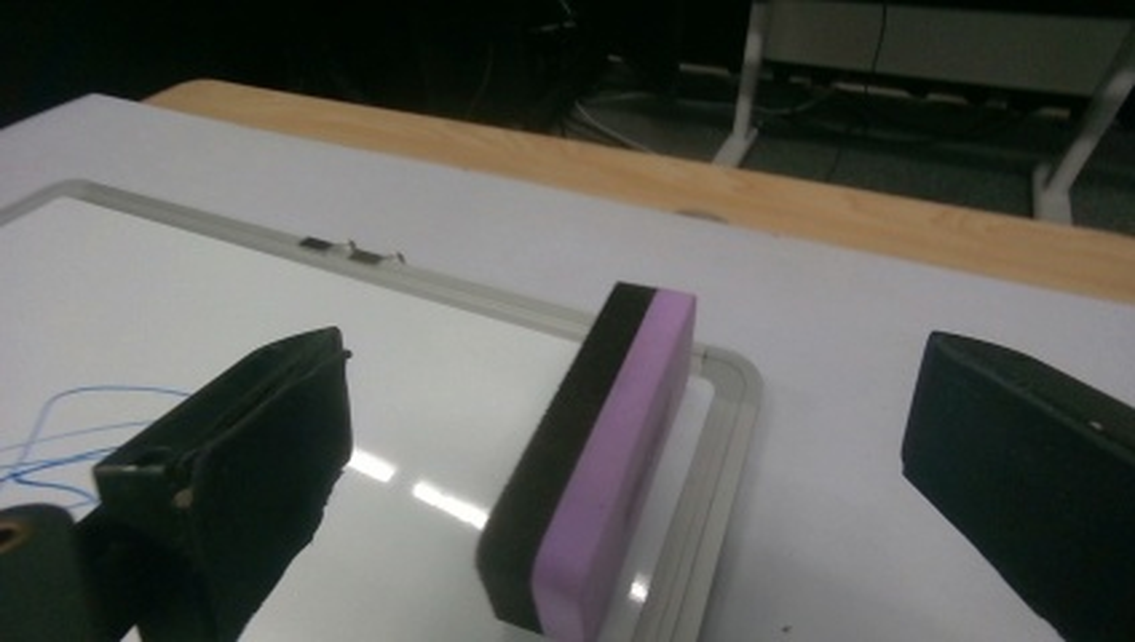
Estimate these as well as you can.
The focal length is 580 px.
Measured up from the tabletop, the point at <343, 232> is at 0.0 in.
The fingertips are 4.2 in off the tabletop.
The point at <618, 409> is 2.2 in above the tabletop.
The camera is 7.4 in above the tabletop.
